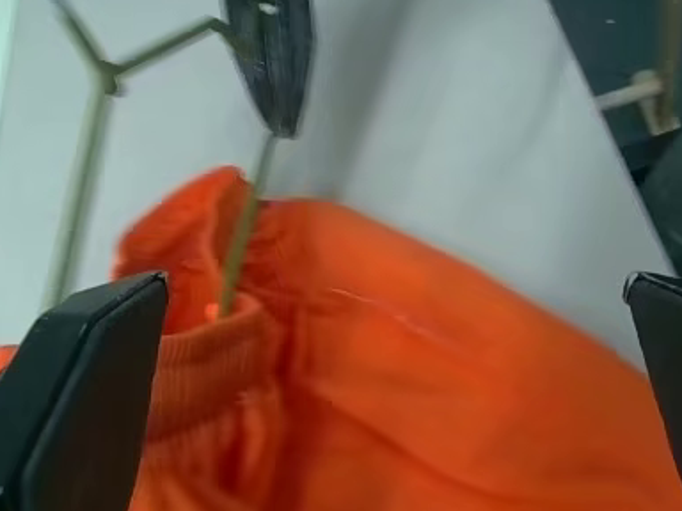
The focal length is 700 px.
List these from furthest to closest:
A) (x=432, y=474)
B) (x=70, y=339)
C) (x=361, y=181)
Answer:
1. (x=361, y=181)
2. (x=432, y=474)
3. (x=70, y=339)

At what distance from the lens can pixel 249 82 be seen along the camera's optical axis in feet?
0.974

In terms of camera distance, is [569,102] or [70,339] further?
[569,102]

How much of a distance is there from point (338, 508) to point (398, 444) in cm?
3.3

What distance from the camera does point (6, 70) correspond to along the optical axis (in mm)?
516

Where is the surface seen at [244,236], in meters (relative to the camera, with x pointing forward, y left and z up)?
(0.319, 0.044, 0.009)

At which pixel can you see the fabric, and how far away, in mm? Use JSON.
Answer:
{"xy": [421, 439], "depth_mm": 271}

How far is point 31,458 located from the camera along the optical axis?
0.201ft

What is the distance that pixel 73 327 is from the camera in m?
0.076

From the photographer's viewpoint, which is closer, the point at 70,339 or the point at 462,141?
the point at 70,339

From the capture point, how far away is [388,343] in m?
0.296

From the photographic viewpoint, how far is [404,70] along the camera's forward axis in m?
0.380

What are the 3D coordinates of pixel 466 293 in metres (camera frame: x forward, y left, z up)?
(0.294, -0.052, -0.016)

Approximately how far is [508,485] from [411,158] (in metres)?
0.168

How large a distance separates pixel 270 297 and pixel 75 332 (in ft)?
0.778

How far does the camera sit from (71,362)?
71 mm

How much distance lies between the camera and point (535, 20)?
368mm

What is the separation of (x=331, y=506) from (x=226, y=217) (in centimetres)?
13.5
